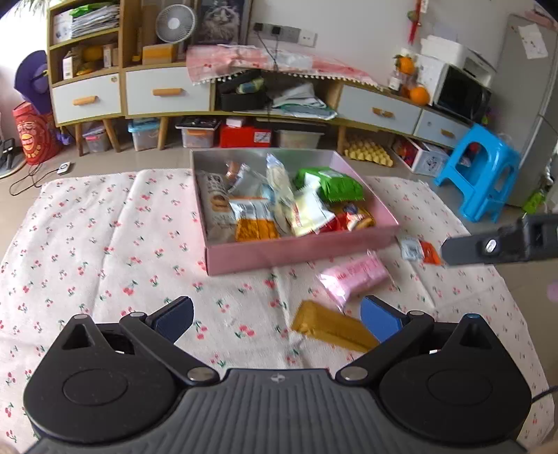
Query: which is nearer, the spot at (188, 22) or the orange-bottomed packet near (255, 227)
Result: Looking at the spot at (188, 22) and the orange-bottomed packet near (255, 227), what sits nearer the lens is the orange-bottomed packet near (255, 227).
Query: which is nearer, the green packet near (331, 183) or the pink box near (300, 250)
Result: Looking at the green packet near (331, 183) and the pink box near (300, 250), what sits nearer the lens is the pink box.
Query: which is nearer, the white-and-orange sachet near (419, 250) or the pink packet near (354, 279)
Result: Looking at the white-and-orange sachet near (419, 250) and the pink packet near (354, 279), what sits nearer the lens is the pink packet.
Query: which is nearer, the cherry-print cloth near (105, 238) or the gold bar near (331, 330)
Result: Looking at the cherry-print cloth near (105, 238) and the gold bar near (331, 330), what sits nearer the lens is the gold bar.
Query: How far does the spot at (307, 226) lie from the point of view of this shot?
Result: Along the camera's viewing axis, the spot at (307, 226) is 301 millimetres out.
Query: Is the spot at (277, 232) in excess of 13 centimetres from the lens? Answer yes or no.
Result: Yes.
